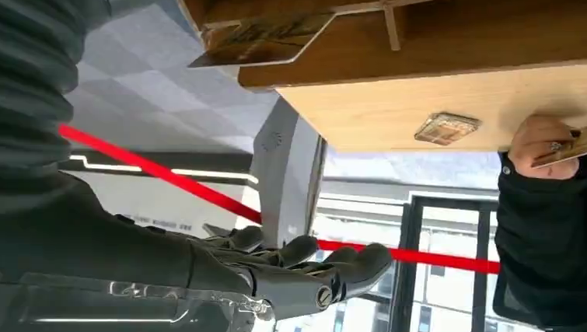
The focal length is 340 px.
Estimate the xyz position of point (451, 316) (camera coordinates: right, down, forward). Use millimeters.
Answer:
(1582, 1506, 3298)

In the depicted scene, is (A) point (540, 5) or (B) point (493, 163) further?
(B) point (493, 163)

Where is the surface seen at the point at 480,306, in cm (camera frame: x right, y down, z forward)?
(182.8, 137.5, 320.4)

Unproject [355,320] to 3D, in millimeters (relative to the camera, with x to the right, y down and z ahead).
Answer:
(710, 1770, 3787)

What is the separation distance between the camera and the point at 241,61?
138 mm

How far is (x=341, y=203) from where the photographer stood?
430.4cm

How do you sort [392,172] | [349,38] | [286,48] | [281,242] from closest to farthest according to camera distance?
[286,48]
[349,38]
[281,242]
[392,172]

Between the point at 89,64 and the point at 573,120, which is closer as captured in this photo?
the point at 573,120

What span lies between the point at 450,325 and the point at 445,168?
5.399 ft

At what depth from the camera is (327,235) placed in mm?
4363

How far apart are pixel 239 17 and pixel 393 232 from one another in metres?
4.020

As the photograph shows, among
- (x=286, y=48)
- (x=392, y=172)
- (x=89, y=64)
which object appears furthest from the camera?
(x=392, y=172)

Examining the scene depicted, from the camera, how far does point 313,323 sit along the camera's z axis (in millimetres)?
4026

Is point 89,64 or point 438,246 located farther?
point 438,246

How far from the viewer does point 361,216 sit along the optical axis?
415.1cm

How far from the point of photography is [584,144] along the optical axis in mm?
350

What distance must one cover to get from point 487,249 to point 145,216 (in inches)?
156.46

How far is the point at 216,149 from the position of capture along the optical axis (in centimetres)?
390.7

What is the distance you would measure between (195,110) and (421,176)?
2164 millimetres

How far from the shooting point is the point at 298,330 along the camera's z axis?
4.075 m

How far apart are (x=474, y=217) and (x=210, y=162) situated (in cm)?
300.4

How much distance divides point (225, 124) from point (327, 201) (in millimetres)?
1948

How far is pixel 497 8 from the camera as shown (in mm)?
148
